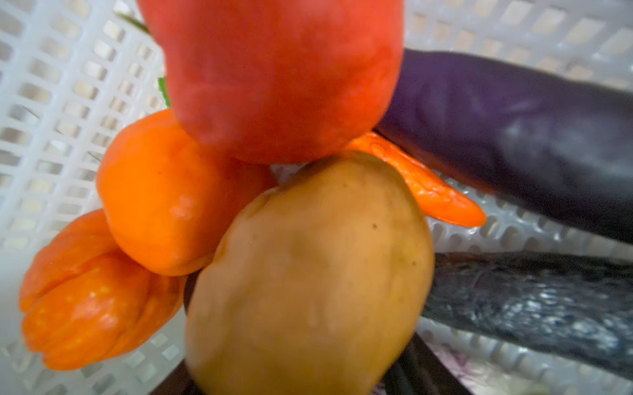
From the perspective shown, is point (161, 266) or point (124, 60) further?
point (124, 60)

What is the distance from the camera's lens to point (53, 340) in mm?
88

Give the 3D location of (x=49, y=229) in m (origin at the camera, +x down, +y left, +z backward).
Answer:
(0.022, 0.142, -0.122)

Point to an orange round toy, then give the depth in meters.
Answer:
(161, 195), 0.081 meters

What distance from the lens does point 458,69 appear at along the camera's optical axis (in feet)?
0.264

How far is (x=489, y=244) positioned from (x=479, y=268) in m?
0.029

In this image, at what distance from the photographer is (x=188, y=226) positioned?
0.276ft

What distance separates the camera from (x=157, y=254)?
0.085 metres

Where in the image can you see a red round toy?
[280, 75]

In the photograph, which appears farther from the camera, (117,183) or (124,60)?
(124,60)

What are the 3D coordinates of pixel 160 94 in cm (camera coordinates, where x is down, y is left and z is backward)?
(-5.3, 9.0, -13.6)

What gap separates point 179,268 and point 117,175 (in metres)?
0.041

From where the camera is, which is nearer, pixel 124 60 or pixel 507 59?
pixel 507 59

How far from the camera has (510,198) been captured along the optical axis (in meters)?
0.085

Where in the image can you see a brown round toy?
(308,273)

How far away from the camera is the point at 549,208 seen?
7.8cm

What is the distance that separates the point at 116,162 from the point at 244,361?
0.267ft

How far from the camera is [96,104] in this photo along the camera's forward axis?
116 mm

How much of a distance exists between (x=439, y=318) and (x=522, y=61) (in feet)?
0.340

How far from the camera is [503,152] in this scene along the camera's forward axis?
2.96 inches
